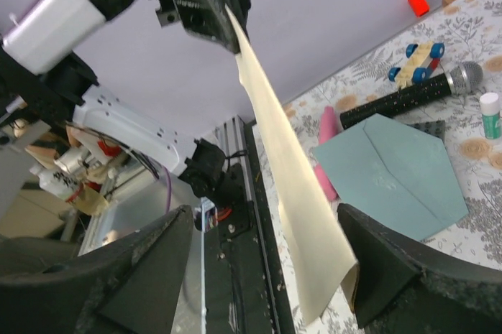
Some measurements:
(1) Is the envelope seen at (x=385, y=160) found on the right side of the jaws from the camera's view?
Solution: Yep.
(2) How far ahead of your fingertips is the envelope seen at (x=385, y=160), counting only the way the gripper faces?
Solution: 23.8 centimetres.
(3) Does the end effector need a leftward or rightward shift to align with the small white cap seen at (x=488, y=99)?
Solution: Right.
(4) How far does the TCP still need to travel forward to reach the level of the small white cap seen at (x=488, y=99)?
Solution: 23.4 centimetres.
